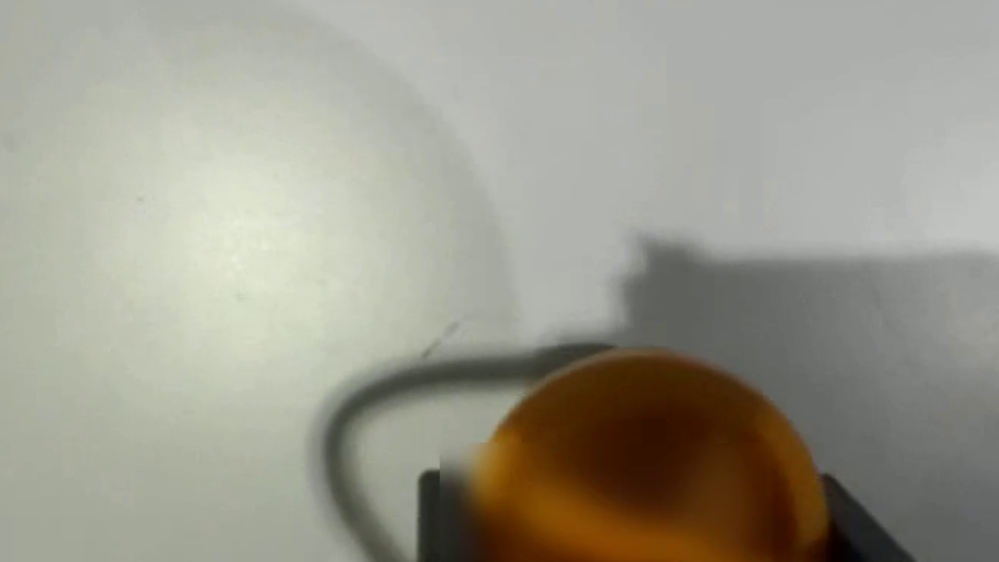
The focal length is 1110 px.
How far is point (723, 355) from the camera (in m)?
0.215
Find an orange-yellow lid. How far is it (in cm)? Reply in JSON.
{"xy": [649, 505], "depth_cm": 14.8}
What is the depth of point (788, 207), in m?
0.211
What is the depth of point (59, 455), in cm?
23.0
